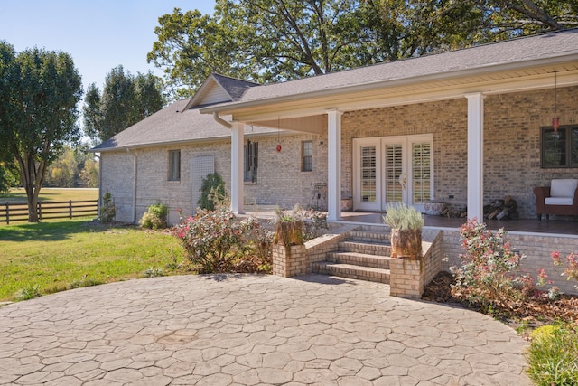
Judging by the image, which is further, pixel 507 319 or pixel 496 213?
pixel 496 213

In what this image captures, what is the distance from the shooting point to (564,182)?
9.15m

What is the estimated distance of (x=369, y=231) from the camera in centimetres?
858

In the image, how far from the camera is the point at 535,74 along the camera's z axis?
701cm

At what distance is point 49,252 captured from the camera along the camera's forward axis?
11047 millimetres

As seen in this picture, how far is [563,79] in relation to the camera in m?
6.94

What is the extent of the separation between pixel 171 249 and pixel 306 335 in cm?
650

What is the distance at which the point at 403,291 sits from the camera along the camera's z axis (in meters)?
6.19

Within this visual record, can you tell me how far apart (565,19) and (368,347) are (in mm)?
16827

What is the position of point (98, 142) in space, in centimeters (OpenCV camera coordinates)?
(-1462, -389, 3250)

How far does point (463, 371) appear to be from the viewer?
381 centimetres

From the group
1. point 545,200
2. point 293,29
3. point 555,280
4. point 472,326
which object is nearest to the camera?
point 472,326

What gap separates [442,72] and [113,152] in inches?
691

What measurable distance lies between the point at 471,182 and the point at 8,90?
19582 mm

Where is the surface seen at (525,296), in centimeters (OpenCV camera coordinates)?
(335, 146, 599)

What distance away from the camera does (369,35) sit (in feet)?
69.4

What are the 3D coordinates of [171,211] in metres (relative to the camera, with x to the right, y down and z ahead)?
(-4.81, 0.77, 17.25)

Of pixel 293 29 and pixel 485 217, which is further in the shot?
pixel 293 29

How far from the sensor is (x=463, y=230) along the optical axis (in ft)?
21.9

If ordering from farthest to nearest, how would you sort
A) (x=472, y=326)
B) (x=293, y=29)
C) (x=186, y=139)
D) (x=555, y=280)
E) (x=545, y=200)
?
(x=293, y=29) → (x=186, y=139) → (x=545, y=200) → (x=555, y=280) → (x=472, y=326)

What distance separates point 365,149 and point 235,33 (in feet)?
47.7

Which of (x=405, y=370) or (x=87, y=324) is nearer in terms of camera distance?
(x=405, y=370)

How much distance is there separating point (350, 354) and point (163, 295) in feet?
11.2
